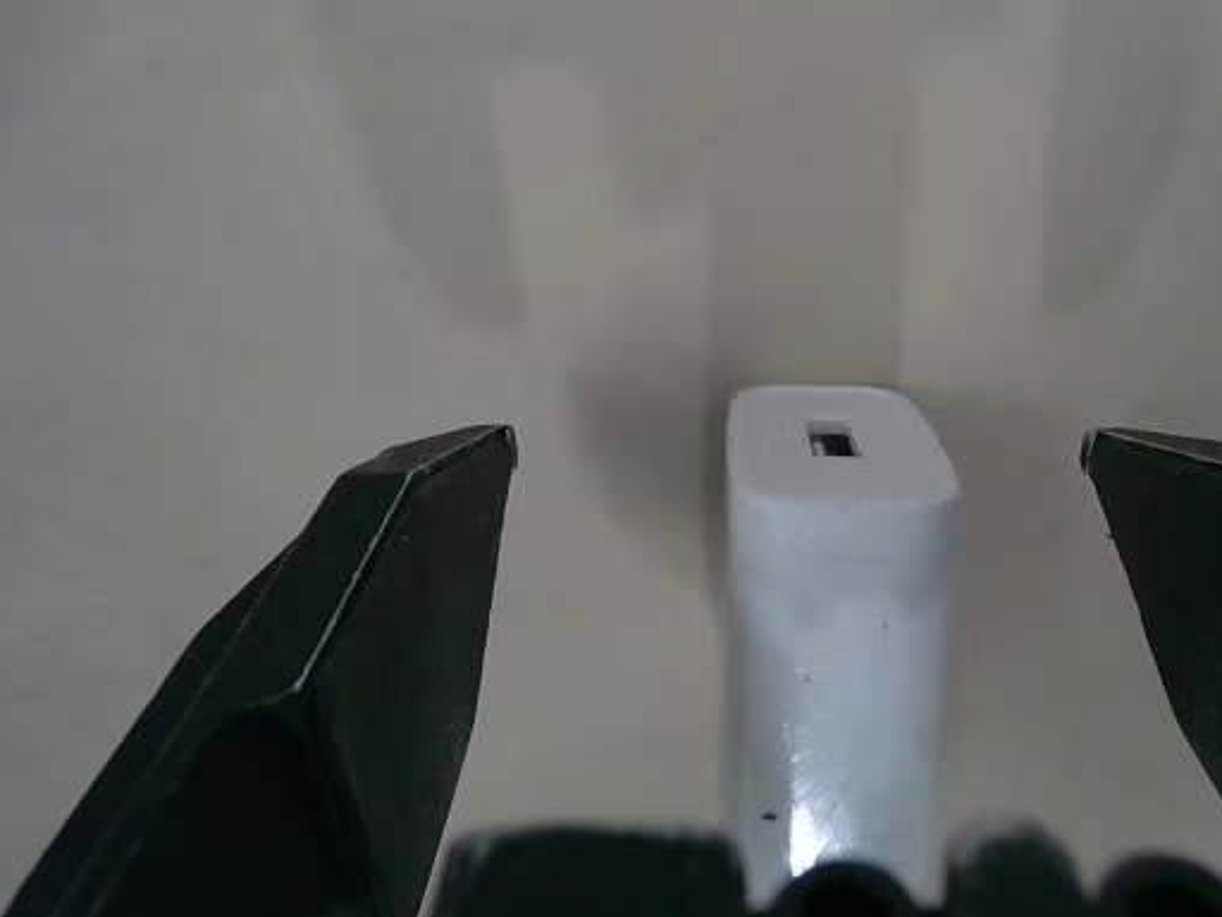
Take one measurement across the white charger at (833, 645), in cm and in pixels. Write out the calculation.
True size: about 2.1 cm
Edges: (730, 645), (944, 646)
Size in pixels = sqrt((944 - 730)^2 + (646 - 645)^2) = 214 px
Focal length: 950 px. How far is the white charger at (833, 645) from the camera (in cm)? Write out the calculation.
Distance = focal length * true size / size in pixels = 950 * 2.1 / 214 = 9.3 cm
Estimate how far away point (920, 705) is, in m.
0.093
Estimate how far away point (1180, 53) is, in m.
0.111
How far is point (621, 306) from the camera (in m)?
0.120
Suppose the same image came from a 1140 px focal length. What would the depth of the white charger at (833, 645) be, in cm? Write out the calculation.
Distance = focal length * true size / size in pixels = 1140 * 2.1 / 214 = 11.2 cm
